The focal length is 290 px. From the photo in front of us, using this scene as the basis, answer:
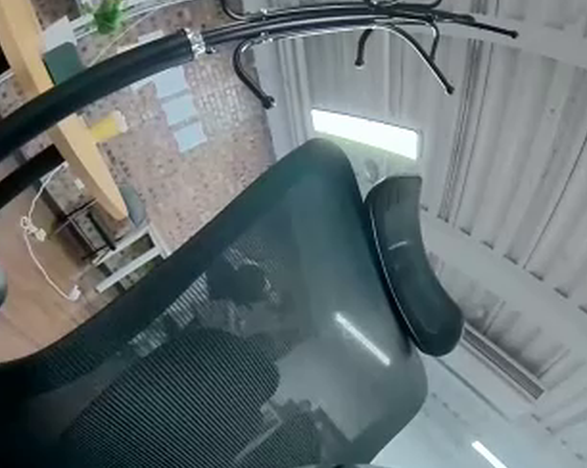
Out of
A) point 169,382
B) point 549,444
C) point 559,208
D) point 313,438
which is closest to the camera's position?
point 169,382

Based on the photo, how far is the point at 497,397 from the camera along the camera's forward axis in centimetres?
196.4

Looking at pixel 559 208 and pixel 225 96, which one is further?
pixel 225 96

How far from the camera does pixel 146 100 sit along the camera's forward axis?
2332 mm

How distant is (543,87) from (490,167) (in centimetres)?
63.6

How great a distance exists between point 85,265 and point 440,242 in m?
2.949

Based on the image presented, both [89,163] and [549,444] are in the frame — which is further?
[549,444]

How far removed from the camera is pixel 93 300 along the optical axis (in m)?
1.924

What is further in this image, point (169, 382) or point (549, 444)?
point (549, 444)

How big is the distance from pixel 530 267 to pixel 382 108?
5.304 ft

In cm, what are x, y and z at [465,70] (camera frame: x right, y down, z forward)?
(103.2, -110.4, 163.7)

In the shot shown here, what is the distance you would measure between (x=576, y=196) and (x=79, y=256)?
3.566 m

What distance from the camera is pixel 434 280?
49.8cm

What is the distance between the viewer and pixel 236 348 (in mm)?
269

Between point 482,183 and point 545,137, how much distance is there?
1.850 feet

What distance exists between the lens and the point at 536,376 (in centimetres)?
185.3

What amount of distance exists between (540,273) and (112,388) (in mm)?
2391

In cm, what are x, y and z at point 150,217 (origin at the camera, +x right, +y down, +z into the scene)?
(-132.9, -19.2, 267.2)

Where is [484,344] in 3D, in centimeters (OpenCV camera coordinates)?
(169.1, 90.4, 209.4)

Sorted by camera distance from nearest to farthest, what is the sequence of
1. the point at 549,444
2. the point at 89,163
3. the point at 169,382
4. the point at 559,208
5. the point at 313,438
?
the point at 169,382
the point at 313,438
the point at 89,163
the point at 559,208
the point at 549,444

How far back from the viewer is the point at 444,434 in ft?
8.884

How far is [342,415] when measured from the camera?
1.106 ft

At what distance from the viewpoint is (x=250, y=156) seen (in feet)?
9.925
